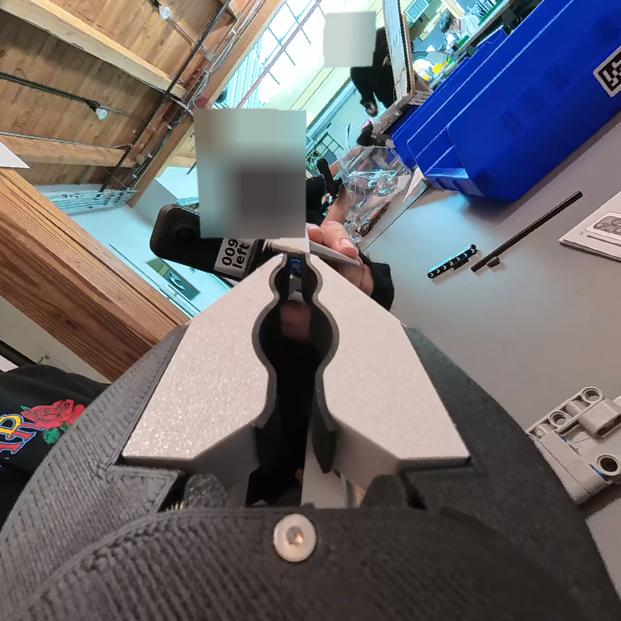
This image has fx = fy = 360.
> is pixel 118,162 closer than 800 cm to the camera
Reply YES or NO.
YES.
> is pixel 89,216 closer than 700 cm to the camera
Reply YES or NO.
YES.
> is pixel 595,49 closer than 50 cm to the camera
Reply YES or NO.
YES.
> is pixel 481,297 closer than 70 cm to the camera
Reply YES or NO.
YES.
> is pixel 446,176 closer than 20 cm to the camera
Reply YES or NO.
NO.
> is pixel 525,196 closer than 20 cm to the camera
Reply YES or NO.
NO.
